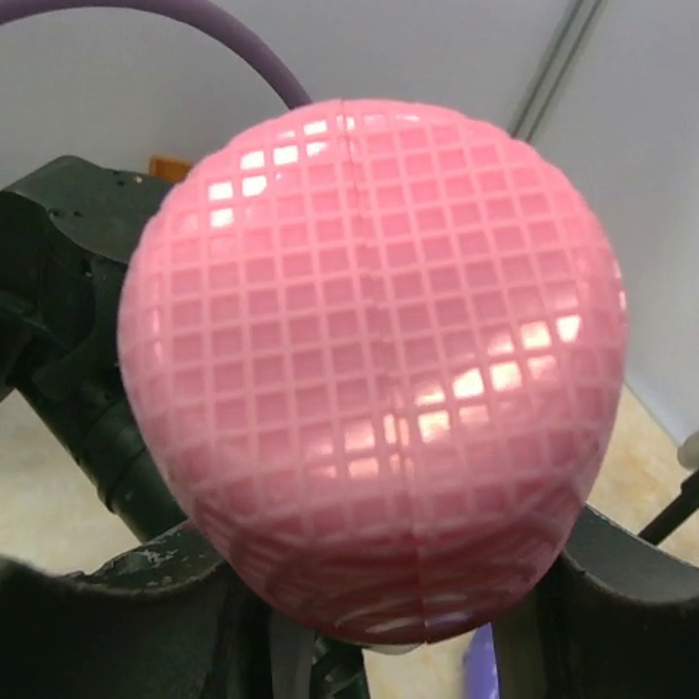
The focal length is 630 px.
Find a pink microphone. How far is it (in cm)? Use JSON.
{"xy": [374, 306], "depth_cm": 5.9}
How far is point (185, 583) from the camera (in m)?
0.064
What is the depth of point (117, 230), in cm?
21.0
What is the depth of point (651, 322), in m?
0.765
